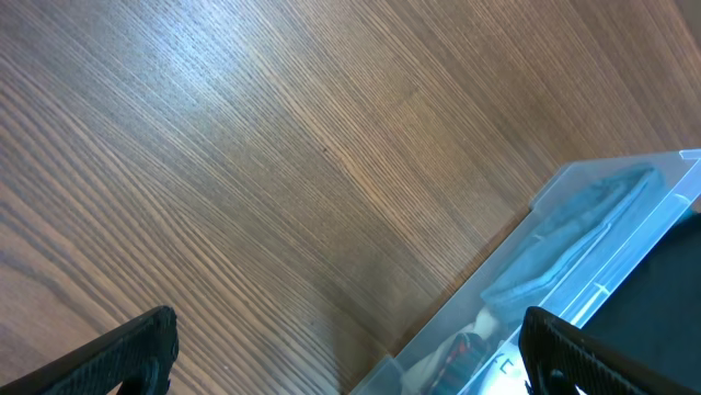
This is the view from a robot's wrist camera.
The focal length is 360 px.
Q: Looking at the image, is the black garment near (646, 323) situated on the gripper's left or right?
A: right
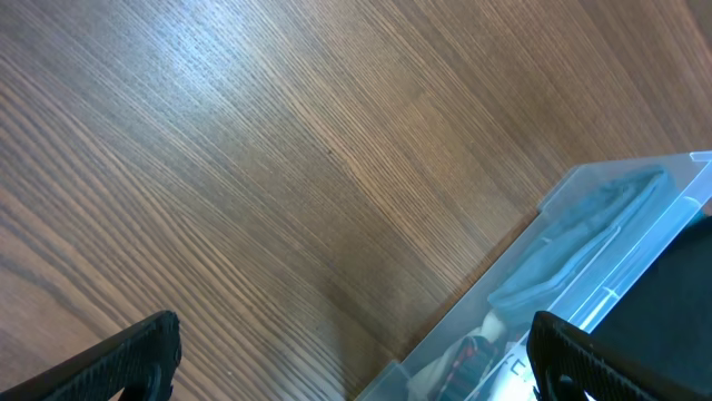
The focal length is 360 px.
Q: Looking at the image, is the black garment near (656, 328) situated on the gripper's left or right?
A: right
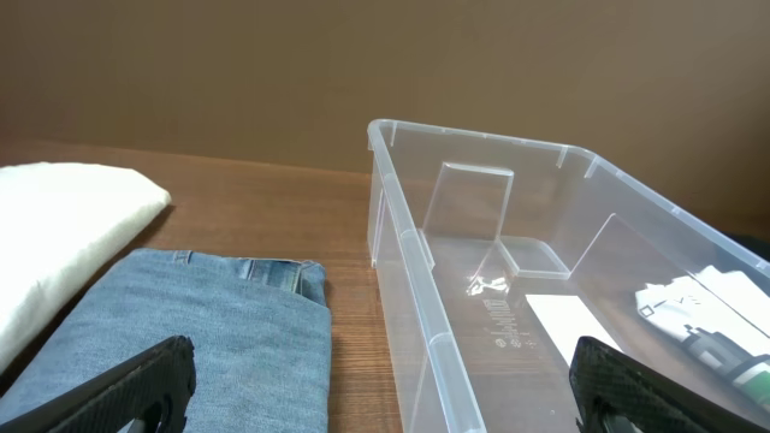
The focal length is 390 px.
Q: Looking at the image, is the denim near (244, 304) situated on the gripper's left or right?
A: left
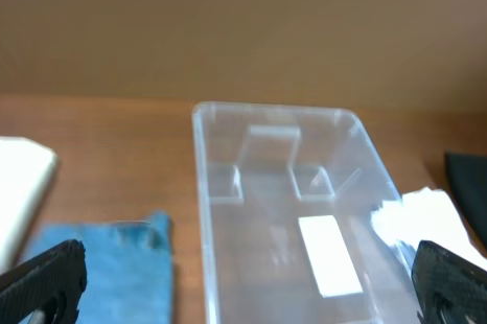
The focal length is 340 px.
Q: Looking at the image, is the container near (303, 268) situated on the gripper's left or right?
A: right
